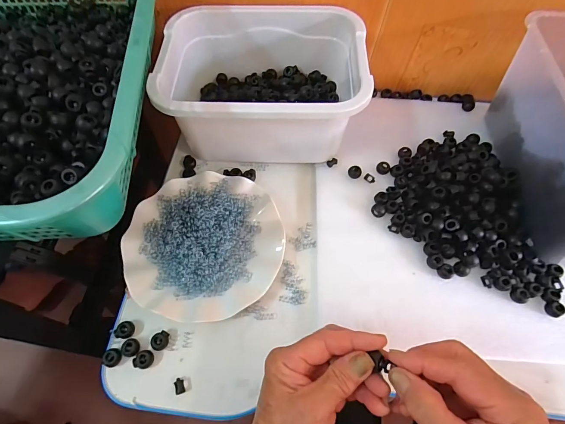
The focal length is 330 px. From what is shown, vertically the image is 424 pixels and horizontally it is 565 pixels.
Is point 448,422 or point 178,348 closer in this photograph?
point 448,422

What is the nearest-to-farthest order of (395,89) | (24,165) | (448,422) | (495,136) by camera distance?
(448,422) < (24,165) < (495,136) < (395,89)

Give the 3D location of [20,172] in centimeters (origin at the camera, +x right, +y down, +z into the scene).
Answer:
(-22.8, -3.5, 27.6)

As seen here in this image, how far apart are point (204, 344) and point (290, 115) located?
0.269 meters

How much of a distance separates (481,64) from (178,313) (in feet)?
1.816

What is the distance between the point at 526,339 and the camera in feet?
1.186

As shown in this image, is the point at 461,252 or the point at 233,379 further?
the point at 461,252

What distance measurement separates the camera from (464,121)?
0.509 meters

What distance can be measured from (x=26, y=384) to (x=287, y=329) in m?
0.963

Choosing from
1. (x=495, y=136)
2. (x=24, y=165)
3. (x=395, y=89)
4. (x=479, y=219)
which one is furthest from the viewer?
(x=395, y=89)

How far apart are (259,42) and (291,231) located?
27.6 centimetres

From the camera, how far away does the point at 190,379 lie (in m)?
0.330

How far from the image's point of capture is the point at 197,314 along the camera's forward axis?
1.122 feet

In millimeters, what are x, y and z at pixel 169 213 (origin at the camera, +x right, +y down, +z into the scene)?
(-139, 2, 393)

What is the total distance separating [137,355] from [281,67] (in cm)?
42.7

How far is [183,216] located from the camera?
38.3 cm

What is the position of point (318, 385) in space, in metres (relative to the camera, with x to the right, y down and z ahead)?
(0.027, 0.132, 0.248)

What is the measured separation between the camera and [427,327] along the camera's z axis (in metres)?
0.360

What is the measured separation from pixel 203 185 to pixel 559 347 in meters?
0.441

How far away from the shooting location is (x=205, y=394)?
32.8cm

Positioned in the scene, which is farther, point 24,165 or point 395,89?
point 395,89

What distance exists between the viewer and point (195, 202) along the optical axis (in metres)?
0.393

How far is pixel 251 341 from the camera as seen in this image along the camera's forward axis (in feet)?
1.164
